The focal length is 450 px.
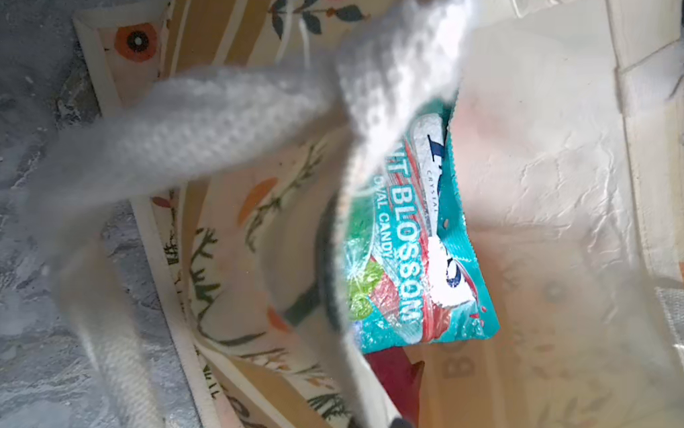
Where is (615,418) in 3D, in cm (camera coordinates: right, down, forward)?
(16.0, 11.2, 24.3)

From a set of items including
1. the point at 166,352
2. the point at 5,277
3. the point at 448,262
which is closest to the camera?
the point at 448,262

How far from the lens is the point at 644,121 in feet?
0.839

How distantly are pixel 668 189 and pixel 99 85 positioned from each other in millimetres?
376

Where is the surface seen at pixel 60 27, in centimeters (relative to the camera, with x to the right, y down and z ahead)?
(-17.3, -10.9, 30.5)

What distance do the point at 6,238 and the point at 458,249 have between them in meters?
0.247

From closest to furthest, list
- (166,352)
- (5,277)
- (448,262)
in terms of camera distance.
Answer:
(448,262) < (5,277) < (166,352)

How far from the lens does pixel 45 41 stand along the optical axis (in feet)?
0.982

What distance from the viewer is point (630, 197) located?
0.281m

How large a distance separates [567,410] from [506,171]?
0.154 m

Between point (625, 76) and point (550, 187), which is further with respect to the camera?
point (550, 187)

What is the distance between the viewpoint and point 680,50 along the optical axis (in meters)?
0.240

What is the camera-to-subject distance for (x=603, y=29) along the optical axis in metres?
0.221

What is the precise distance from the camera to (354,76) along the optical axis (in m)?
0.062

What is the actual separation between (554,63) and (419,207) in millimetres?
130

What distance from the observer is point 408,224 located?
0.645 feet

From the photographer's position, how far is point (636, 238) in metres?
0.281

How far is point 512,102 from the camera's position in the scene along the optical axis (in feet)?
0.927

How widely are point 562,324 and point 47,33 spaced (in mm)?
372

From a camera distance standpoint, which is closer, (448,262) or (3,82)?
(448,262)

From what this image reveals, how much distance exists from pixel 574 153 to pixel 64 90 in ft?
1.073

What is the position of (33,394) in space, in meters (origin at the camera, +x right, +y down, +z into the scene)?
(-0.164, 0.091, 0.263)
